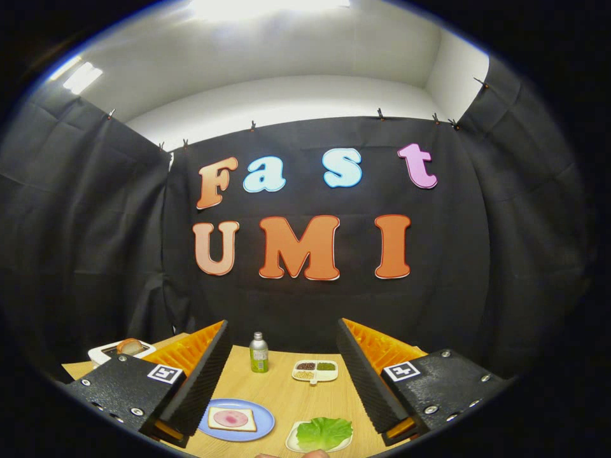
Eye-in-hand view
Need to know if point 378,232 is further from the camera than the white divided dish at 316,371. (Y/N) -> Y
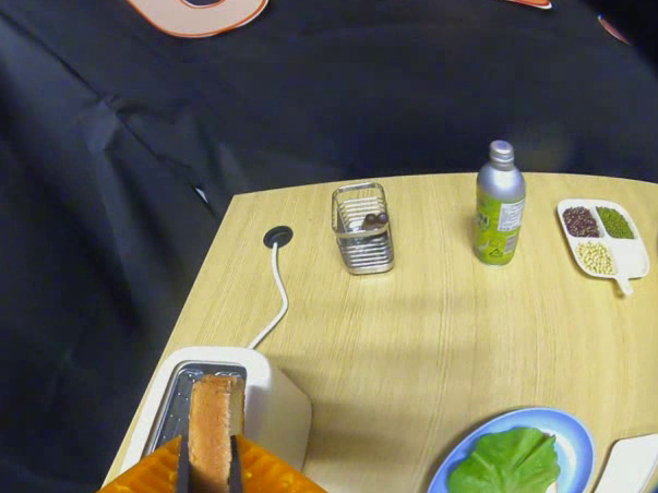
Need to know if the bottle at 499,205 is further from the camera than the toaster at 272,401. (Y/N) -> Y
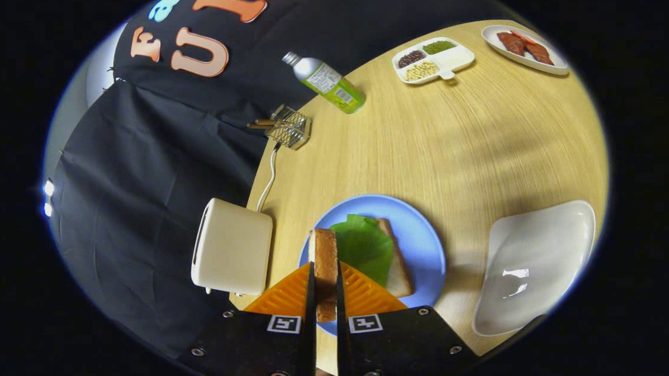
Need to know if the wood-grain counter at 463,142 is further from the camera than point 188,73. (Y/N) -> N
